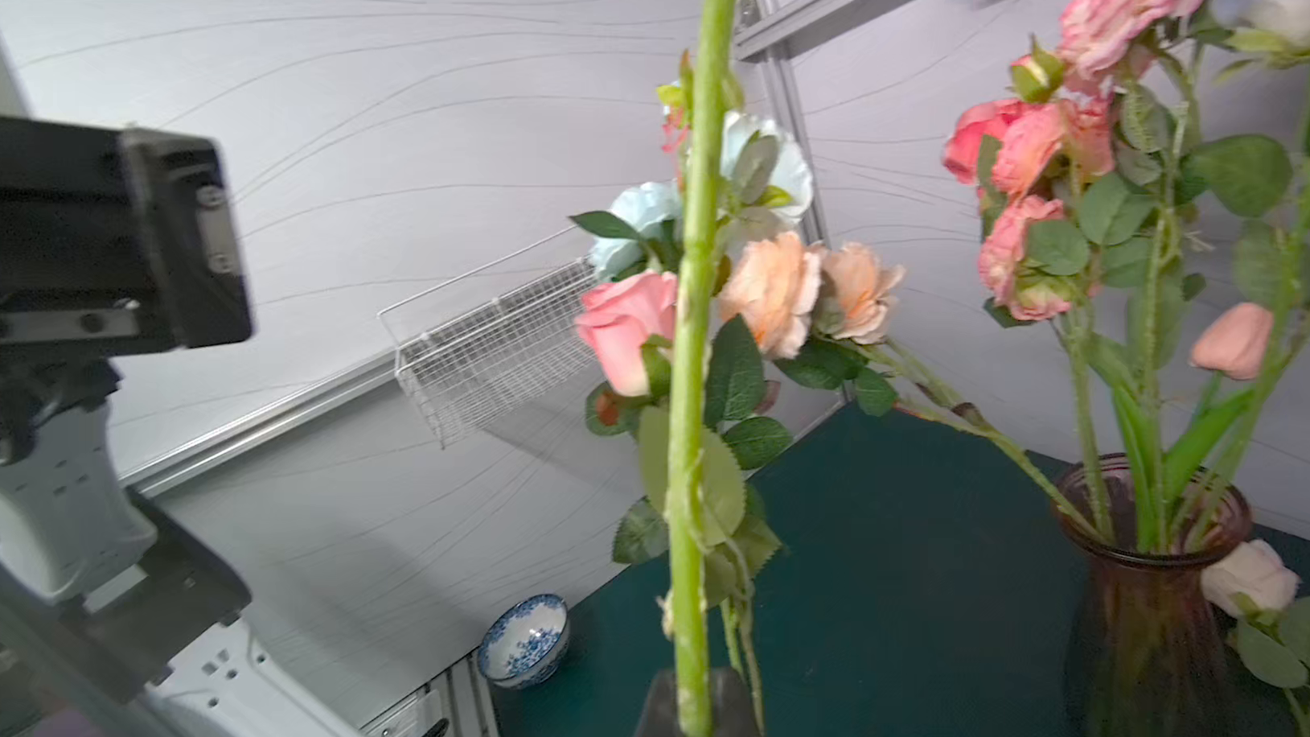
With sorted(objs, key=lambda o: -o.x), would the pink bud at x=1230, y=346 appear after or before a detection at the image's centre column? Before
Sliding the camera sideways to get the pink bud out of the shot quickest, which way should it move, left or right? Left
